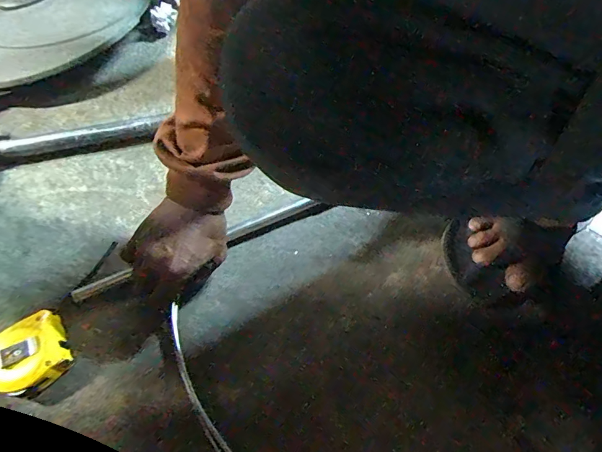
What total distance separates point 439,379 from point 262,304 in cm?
20.8

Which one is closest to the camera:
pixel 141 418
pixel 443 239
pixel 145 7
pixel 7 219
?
pixel 141 418

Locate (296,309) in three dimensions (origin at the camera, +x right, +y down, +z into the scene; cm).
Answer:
(-0.5, 9.3, 45.5)

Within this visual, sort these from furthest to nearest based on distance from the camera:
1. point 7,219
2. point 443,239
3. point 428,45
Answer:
point 7,219 → point 443,239 → point 428,45

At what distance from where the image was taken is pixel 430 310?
0.450m

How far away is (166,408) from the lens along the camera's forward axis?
0.411 m

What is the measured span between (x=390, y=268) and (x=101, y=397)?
328 mm

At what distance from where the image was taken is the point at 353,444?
0.403 m

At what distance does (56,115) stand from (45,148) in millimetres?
76

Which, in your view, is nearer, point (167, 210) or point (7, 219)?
point (167, 210)

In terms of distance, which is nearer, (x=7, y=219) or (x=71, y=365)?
(x=71, y=365)

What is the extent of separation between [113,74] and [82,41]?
0.059 m

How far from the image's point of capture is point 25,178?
572 millimetres

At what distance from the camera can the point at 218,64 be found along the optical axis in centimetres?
33.4

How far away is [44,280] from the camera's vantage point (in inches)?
19.51

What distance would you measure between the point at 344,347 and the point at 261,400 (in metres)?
0.102

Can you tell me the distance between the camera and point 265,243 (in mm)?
495

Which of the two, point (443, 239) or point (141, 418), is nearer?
point (141, 418)

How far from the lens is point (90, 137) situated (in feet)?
1.877

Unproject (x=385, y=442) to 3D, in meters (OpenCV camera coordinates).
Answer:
(0.086, 0.218, 0.402)

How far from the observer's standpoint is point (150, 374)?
427 mm

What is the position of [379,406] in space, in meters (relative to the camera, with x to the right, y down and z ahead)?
(0.083, 0.189, 0.420)

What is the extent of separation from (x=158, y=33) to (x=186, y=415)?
579mm
